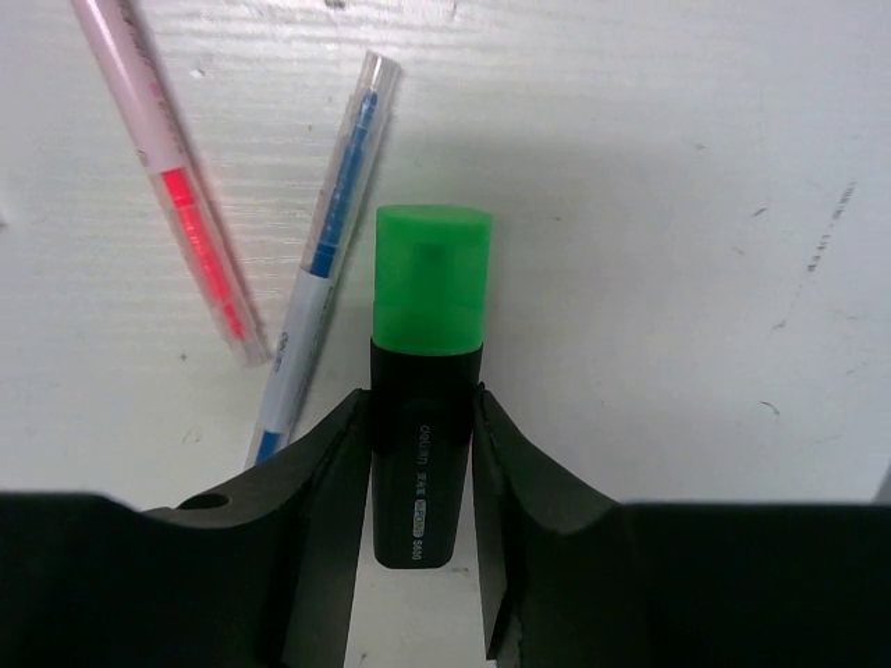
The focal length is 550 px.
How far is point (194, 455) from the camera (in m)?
0.165
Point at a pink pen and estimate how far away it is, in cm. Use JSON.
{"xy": [109, 24], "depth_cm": 11.8}
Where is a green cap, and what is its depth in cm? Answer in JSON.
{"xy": [432, 260], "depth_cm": 12.0}
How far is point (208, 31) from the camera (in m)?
0.120
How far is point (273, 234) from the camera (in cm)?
14.0
